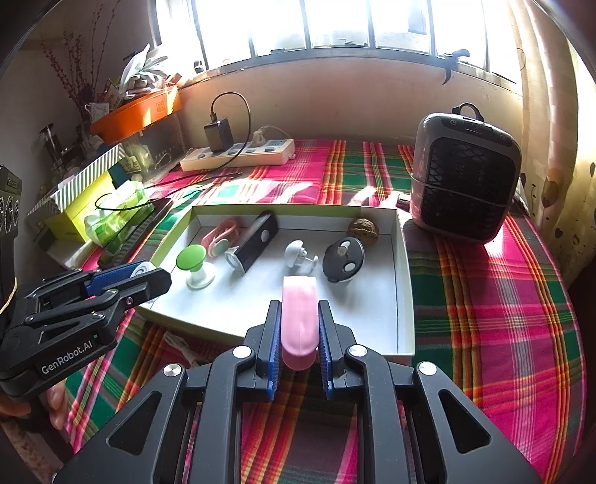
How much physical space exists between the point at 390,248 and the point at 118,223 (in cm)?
42.4

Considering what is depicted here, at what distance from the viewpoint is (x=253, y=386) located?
0.066 metres

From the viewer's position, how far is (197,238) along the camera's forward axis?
273 millimetres

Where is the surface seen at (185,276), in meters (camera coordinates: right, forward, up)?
(-0.122, 0.230, -0.030)

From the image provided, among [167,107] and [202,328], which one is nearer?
[202,328]

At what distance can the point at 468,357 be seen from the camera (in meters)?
0.132

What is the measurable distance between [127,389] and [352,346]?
21.3 centimetres

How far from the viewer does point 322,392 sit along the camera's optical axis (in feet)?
0.458

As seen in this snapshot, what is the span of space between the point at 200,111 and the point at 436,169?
0.613m

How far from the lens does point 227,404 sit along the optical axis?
0.175 feet

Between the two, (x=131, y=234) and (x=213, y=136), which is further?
(x=213, y=136)

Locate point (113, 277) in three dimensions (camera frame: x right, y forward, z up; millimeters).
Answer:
(-138, 132, -21)

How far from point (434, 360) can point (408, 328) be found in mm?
46

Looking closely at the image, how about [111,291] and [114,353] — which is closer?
[111,291]

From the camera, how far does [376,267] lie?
0.209 m

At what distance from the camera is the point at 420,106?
1.239 feet

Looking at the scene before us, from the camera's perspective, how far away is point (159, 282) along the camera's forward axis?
0.136m
